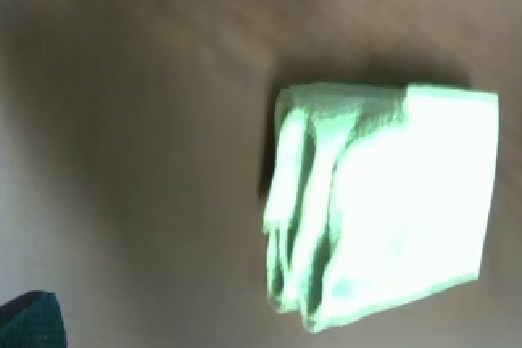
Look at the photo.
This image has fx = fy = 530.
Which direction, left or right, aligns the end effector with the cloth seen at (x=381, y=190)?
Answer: Right!
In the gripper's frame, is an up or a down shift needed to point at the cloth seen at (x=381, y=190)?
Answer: The gripper should go down.
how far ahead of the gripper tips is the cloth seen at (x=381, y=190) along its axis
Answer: It's 14.8 cm.
